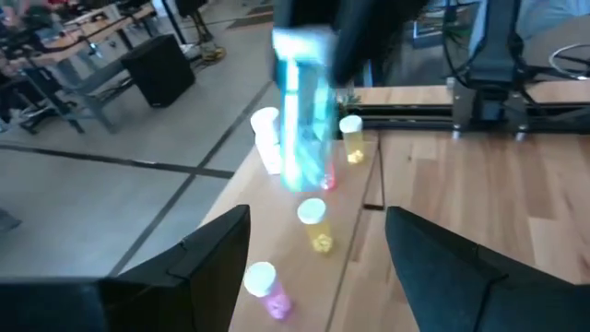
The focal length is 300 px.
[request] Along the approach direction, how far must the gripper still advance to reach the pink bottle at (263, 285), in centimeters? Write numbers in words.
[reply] Nine centimetres.
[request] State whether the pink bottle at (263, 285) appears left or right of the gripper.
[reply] Left.
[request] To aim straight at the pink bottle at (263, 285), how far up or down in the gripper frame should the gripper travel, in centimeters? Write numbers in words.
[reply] Down by eleven centimetres.
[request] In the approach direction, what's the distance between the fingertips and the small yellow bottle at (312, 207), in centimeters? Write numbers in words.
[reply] Sixteen centimetres.
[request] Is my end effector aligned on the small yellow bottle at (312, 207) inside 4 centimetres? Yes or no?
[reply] No.
